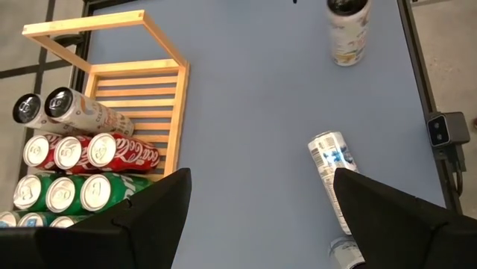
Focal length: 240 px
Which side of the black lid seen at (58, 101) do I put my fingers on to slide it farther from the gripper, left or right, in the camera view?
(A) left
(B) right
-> (B)
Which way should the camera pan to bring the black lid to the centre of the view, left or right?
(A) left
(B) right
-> (A)
